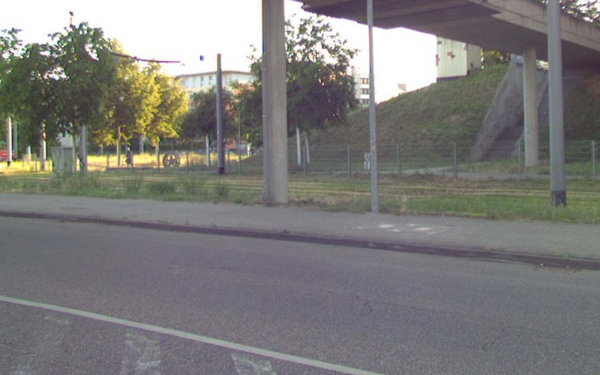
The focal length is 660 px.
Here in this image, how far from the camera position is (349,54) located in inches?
1340

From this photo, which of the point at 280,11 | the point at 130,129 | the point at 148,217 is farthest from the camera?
the point at 130,129

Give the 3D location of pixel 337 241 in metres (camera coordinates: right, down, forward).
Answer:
(0.62, 0.86, 11.09)

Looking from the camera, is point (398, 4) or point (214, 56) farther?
point (214, 56)

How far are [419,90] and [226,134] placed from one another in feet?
50.0

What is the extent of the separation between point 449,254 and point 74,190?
1423 centimetres

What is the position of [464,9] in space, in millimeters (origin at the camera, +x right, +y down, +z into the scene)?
(5573, -5853, 22258)

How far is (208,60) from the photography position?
111 feet

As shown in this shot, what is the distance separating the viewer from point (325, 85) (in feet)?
107

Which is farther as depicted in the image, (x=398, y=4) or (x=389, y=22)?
(x=389, y=22)

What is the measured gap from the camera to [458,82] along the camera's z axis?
45.1 m

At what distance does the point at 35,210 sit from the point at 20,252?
7.28m

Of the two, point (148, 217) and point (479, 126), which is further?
point (479, 126)

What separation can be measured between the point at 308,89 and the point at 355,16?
10.4m

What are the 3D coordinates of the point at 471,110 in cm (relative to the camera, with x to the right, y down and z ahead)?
(1065, -471, 4134)

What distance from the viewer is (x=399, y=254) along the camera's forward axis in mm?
10087

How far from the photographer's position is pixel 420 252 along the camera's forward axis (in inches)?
403

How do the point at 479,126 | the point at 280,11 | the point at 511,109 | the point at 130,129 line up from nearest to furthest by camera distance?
the point at 280,11 < the point at 479,126 < the point at 511,109 < the point at 130,129

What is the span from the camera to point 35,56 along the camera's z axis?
22.3 meters

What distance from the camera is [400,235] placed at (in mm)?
11355

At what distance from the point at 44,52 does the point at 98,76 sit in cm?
231

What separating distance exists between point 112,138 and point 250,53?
2288cm

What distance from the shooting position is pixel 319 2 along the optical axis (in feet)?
68.3
